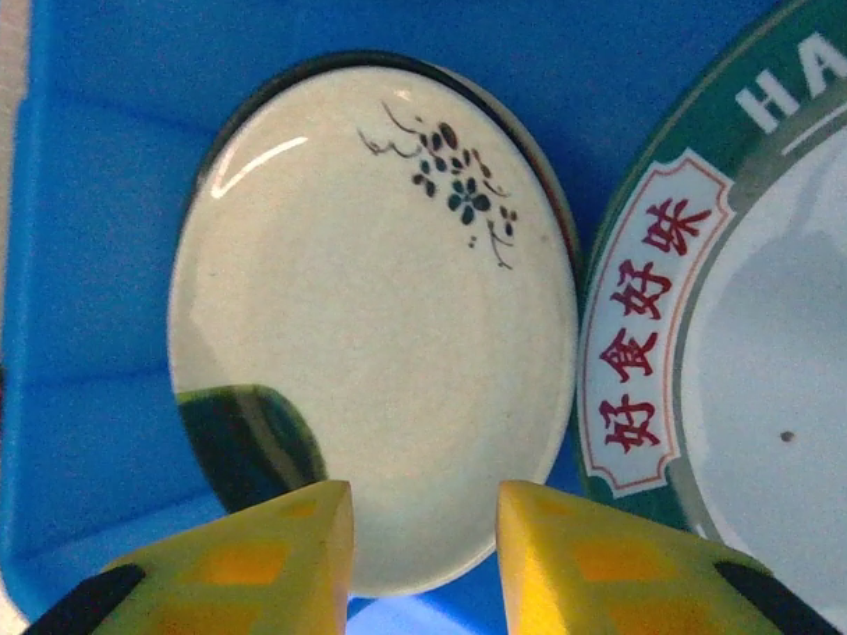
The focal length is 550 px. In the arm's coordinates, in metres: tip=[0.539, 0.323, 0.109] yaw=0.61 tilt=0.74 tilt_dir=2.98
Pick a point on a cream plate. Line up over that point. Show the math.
Cream plate: pixel (372, 329)
Spot straight below the gripper: (534, 450)
Offset right in the image ≈ -0.057 m
Offset up in the image ≈ 0.030 m
Image right, in the arm's axes = (cos(yaw), sin(yaw)) = (cos(0.61), sin(0.61)) = (0.820, 0.573)
Image up, in the arm's axes = (-sin(yaw), cos(yaw)) = (-0.573, 0.820)
Move = offset right · image right + offset up · image up = -0.057 · (0.820, 0.573) + 0.030 · (-0.573, 0.820) = (-0.064, -0.008) m
Target = tip + move = (0.539, 0.323) + (-0.064, -0.008) = (0.475, 0.315) m
Length of the move = √((-0.064)² + (-0.008)²) = 0.064 m
Lined up to begin with (within 0.02 m)? 0.064 ≥ 0.02, so no
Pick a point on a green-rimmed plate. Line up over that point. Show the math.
Green-rimmed plate: pixel (748, 329)
Spot straight below the gripper: (534, 450)
Offset right in the image ≈ 0.046 m
Offset up in the image ≈ 0.029 m
Image right, in the arm's axes = (cos(yaw), sin(yaw)) = (cos(0.61), sin(0.61)) = (0.820, 0.573)
Image up, in the arm's axes = (-sin(yaw), cos(yaw)) = (-0.573, 0.820)
Move = offset right · image right + offset up · image up = 0.046 · (0.820, 0.573) + 0.029 · (-0.573, 0.820) = (0.021, 0.050) m
Target = tip + move = (0.539, 0.323) + (0.021, 0.050) = (0.560, 0.373) m
Length of the move = √(0.021² + 0.050²) = 0.054 m
Lined up to begin with (within 0.02 m)? 0.054 ≥ 0.02, so no
